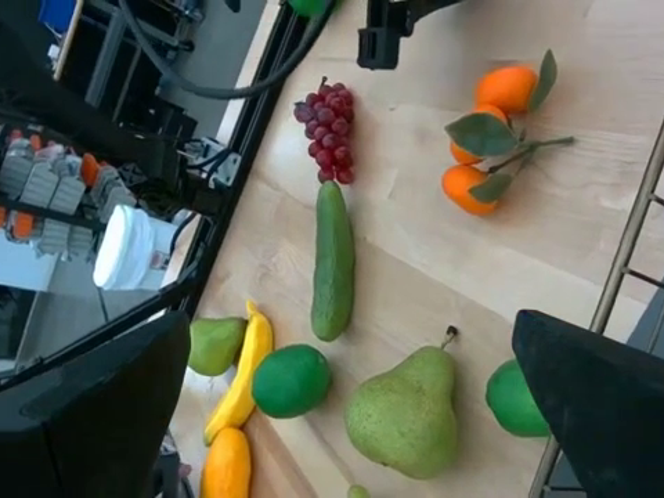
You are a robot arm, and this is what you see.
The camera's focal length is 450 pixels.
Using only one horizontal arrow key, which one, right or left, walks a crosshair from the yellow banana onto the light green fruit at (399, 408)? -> right
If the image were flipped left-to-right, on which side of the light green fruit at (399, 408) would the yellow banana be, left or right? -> right
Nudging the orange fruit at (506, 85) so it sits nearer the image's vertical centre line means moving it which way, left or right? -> left
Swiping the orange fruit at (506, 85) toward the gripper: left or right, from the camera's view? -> left
